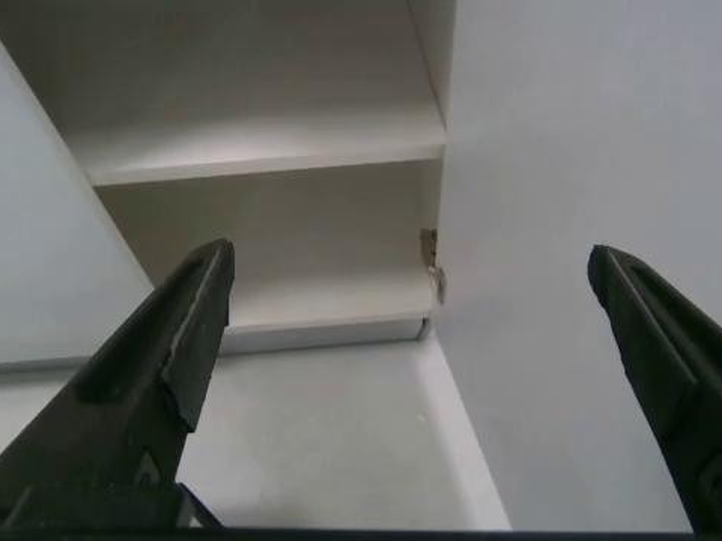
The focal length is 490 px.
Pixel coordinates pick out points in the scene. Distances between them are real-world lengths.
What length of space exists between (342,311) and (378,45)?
1.212 feet

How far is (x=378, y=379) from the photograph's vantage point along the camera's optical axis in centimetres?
75.4

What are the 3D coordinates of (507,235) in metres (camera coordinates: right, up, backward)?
(0.122, 0.030, -0.404)

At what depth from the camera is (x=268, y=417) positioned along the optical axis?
72.8cm

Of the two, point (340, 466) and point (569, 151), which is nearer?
point (569, 151)

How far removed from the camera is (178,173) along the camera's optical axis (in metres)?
0.520

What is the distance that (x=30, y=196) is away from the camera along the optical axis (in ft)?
1.602

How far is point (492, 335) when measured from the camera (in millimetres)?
483

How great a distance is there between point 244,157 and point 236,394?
0.393m

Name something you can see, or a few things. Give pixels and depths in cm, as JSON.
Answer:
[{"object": "open shelves", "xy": [276, 151], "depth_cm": 52.0}]

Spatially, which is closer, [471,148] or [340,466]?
[471,148]

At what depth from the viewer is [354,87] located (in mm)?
589

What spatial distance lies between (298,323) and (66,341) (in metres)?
0.319

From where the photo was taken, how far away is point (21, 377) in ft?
2.616

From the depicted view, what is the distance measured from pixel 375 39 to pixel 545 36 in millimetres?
420

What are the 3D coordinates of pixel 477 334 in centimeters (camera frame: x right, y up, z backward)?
(12.7, -6.9, -52.9)

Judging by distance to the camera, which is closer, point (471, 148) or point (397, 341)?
point (471, 148)

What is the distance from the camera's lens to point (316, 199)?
84.6 cm
